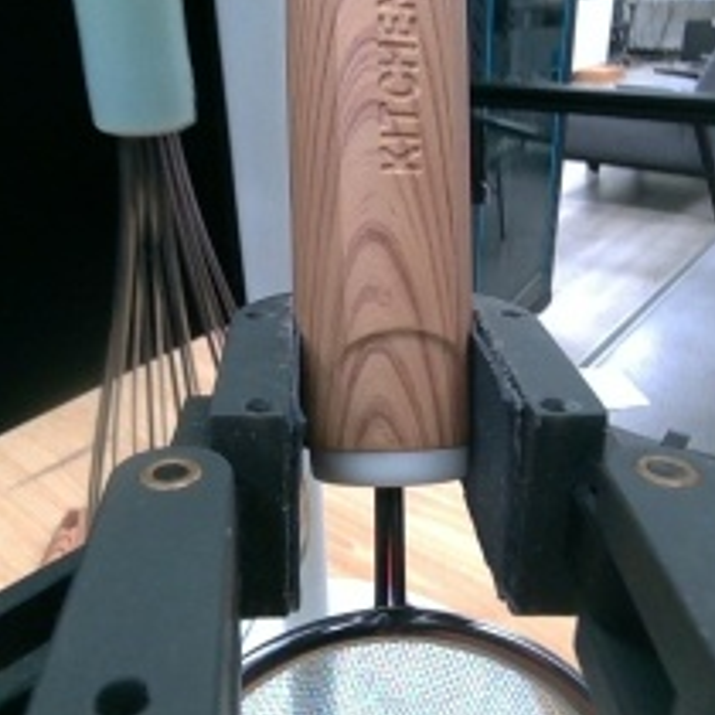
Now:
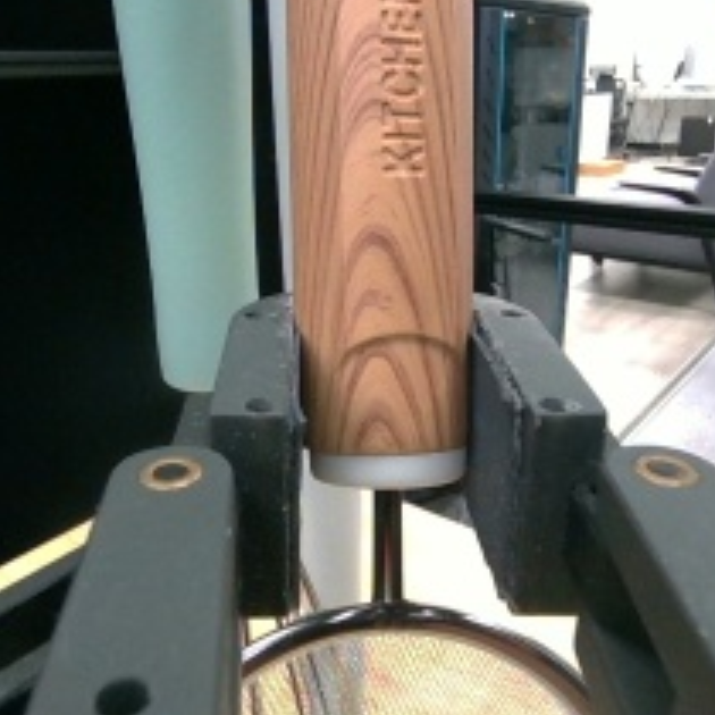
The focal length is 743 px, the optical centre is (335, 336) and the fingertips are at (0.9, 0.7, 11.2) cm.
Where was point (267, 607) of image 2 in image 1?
[144, 176]
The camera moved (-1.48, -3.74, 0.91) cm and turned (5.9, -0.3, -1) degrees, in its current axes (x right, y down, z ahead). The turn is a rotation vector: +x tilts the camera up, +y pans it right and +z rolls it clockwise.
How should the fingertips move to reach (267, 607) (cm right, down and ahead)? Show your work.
Match in image 1: (144, 176)
Lens distortion: small
Corrected for the turn = (144, 176) rotated by (-5.9, 0.3, 1) degrees = (153, 252)
Parallax in y = 252 − 607 = -355 px
Pixels from centre = 252 − 336 = -84 px
Depth = (focal length × move down − pixels from centre × move ahead) / parallax = (743 × (-3.74) − (-84) × 0.91) / (-355) = (-2778.82 − (-76.44)) / (-355) = -2702.38 / (-355) = 7.6 cm
Right of the camera = (x − centre x) × depth / focal length = (267 − 335) × 7.6 / 743 = -0.7 cm
Down from the camera = (y − centre y) × depth / focal length = (607 − 336) × 7.6 / 743 = 2.8 cm
Offset = (right, down, depth) − fingertips = (-0.7, 2.8, 7.6) − (0.9, 0.7, 11.2) = (-1.6, 2.1, -3.6) cm
If I closed now, would that point be between the fingertips? maybe
